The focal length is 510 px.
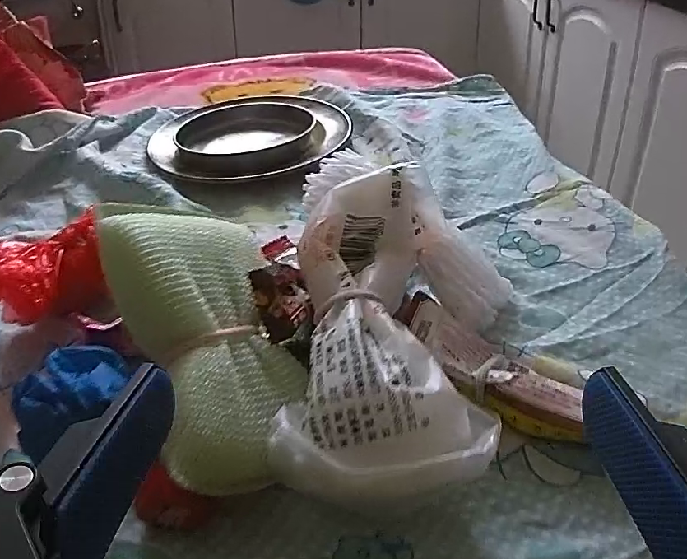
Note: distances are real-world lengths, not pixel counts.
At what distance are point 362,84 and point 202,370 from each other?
1.757ft

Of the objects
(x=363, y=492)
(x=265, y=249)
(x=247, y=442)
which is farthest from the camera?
(x=265, y=249)

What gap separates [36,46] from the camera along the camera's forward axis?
49.0 centimetres

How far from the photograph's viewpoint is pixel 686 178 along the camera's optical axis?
0.772 metres

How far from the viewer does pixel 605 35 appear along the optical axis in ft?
3.014

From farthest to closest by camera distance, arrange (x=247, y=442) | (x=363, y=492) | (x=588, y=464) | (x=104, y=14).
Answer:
1. (x=104, y=14)
2. (x=588, y=464)
3. (x=247, y=442)
4. (x=363, y=492)

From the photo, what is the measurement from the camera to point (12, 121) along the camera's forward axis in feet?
1.455

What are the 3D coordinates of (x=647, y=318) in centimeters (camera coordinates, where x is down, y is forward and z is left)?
(2.8, 27.4, -18.8)

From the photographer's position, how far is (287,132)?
0.476 m

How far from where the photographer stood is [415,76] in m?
0.654

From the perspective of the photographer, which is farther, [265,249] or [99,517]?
[265,249]

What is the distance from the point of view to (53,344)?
0.884 ft

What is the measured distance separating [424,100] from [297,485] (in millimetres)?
483

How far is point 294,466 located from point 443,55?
1.681 meters

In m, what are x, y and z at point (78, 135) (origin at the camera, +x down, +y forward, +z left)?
(-0.140, 0.452, 0.275)

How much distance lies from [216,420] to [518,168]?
34.8 centimetres

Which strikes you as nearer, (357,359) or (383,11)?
(357,359)

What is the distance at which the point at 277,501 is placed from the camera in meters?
0.197

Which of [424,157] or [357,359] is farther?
[424,157]

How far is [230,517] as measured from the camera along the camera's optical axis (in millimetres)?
194

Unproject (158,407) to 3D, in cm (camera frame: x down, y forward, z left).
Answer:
(2.9, 10.6, 4.2)

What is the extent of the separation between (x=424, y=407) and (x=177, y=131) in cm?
39.0

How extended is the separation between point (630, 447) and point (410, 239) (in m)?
0.165
